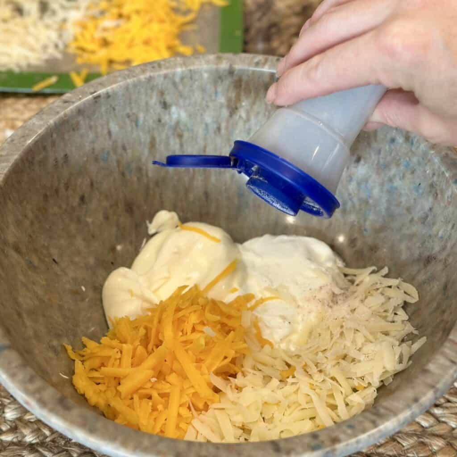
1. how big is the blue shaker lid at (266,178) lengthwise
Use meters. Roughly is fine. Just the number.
0.09
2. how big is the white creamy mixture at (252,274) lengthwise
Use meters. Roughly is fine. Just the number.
0.12
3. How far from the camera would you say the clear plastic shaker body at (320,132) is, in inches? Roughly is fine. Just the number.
16
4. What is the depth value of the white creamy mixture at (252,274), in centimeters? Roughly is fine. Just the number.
48
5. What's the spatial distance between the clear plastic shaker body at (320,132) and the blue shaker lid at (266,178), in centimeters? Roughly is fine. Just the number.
3
